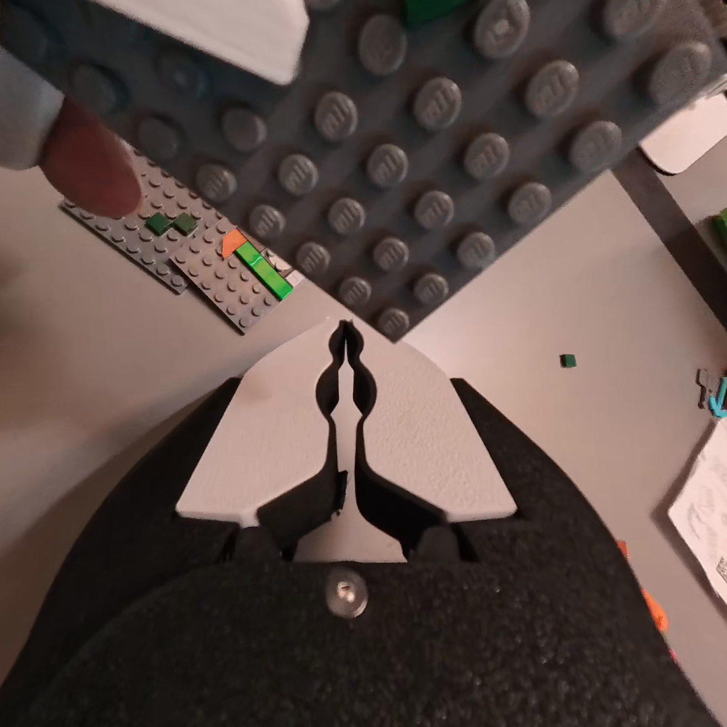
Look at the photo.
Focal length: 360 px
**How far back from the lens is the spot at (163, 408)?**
15.2 centimetres

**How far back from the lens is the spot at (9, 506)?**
12.9 centimetres

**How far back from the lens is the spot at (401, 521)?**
7.2 centimetres

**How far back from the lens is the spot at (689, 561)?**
23.7 centimetres

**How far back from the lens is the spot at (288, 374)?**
9.6 centimetres

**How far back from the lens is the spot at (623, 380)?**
24.6 centimetres

